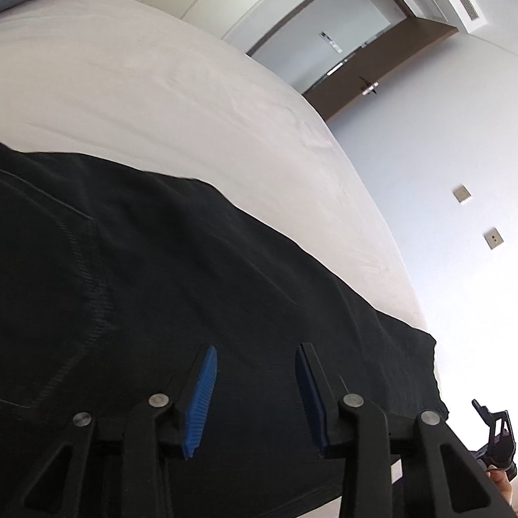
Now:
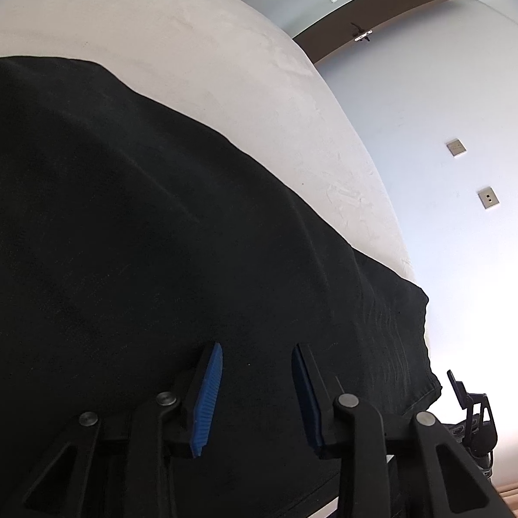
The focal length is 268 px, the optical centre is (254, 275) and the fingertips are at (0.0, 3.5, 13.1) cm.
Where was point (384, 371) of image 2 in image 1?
[401, 396]
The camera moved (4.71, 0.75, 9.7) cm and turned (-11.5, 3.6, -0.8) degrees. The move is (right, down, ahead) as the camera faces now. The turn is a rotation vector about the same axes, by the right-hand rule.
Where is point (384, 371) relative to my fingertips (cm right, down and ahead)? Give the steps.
Match in image 1: (401, 396)
Lens distortion: too large to triangulate
Depth ≈ 22.6 cm
Right of the camera ≈ 12.6 cm
Down from the camera ≈ 9.2 cm
Offset = (right, down, depth) - fingertips = (12.6, 9.2, 22.6) - (0.0, 3.5, 13.1) = (12.6, 5.7, 9.5) cm
Between the fingers? no
